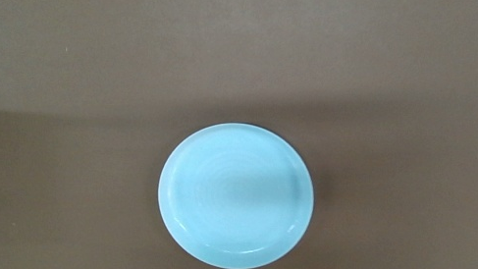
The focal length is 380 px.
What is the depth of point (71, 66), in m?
0.443
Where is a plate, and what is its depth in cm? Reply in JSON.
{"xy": [235, 195], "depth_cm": 46.7}
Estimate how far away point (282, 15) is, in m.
0.414
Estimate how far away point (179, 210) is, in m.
0.474
